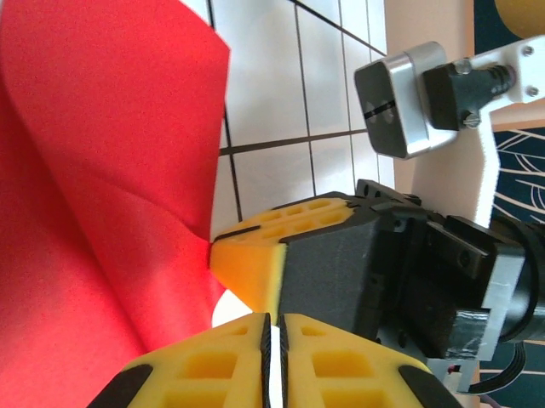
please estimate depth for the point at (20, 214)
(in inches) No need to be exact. 4 in.
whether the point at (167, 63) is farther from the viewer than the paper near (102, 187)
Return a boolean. True
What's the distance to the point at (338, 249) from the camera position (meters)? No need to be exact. About 0.13 m.
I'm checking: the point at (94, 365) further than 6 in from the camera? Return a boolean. False
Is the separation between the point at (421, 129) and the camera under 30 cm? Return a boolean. True
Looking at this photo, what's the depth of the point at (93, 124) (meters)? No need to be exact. The point at (93, 124) sits about 0.12 m away.
